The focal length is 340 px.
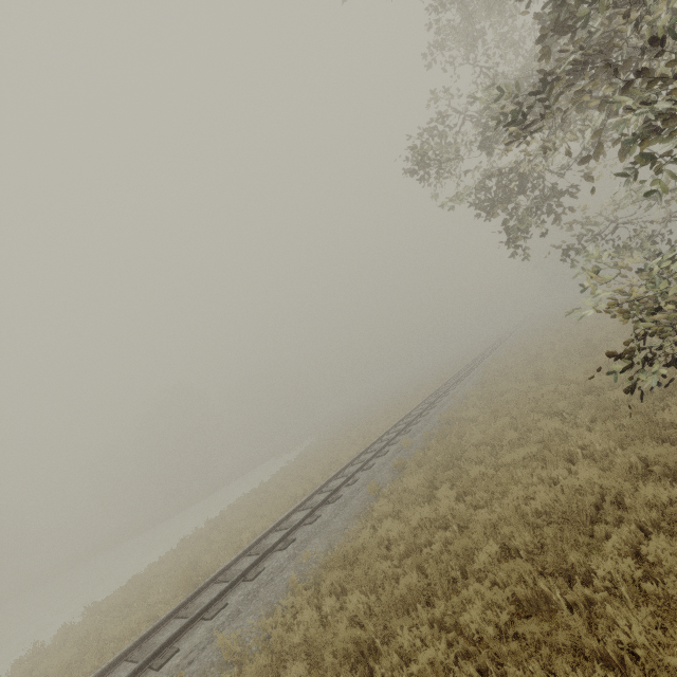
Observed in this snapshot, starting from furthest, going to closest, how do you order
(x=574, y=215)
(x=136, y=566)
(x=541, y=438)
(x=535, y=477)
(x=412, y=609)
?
1. (x=574, y=215)
2. (x=136, y=566)
3. (x=541, y=438)
4. (x=535, y=477)
5. (x=412, y=609)

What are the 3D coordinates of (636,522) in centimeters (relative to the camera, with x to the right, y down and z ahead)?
(440, 271, 500)

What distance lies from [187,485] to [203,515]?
2633 centimetres

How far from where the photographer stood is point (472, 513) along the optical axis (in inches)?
284

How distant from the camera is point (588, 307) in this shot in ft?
102

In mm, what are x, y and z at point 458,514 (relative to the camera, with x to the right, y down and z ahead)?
(2628, 3856, 7410)

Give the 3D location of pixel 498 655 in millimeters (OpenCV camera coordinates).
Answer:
(2042, 4036, 4312)

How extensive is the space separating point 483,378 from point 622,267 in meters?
17.5

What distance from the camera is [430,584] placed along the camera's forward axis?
6.09m

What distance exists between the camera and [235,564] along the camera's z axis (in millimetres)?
10492

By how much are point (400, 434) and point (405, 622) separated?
12.2 m

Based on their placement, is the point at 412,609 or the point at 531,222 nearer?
the point at 412,609

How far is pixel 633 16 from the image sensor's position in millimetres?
3574

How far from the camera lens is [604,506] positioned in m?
5.54

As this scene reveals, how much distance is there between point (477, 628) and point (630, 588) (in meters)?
1.96

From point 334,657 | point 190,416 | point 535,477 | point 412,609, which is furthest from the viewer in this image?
point 190,416

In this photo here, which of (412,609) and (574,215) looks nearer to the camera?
(412,609)

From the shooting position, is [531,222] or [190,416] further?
[190,416]
